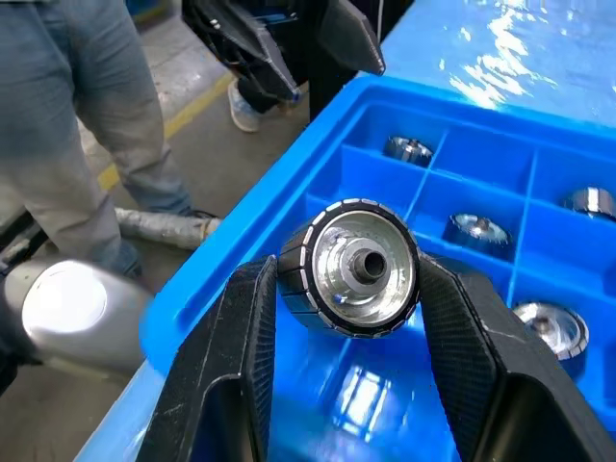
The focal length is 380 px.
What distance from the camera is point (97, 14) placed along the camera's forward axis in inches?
25.04

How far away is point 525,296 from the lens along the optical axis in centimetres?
17.8

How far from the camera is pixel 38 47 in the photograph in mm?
572

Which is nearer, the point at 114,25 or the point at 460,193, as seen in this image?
the point at 460,193

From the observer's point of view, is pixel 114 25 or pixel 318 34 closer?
pixel 318 34

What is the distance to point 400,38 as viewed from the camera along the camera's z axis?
0.448 m

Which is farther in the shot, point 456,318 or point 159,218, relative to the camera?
point 159,218

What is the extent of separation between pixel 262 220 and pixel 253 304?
0.103 meters

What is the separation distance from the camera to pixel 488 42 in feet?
1.442

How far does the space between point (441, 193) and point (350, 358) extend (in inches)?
4.23

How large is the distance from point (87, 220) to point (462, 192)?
0.830m

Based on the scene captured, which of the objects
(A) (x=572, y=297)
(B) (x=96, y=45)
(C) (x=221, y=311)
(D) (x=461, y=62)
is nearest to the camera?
(C) (x=221, y=311)

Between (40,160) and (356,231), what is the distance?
756 mm

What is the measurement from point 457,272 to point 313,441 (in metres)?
0.073

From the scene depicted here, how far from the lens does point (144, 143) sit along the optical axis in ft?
2.899

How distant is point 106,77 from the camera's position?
2.377 ft

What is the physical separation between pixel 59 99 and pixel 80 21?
13.3 centimetres

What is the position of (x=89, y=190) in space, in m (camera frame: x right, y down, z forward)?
(-0.454, -0.090, 0.792)

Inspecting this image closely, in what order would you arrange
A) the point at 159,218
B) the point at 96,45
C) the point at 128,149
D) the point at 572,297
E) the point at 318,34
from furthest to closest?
the point at 159,218 > the point at 128,149 > the point at 96,45 > the point at 318,34 > the point at 572,297

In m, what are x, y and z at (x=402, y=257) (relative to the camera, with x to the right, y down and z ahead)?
(0.026, 0.007, 0.100)

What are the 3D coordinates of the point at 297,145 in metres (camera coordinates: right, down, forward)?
(-0.004, -0.047, 0.205)

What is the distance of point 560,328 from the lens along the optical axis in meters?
0.161

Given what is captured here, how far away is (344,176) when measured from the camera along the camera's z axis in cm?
24.1
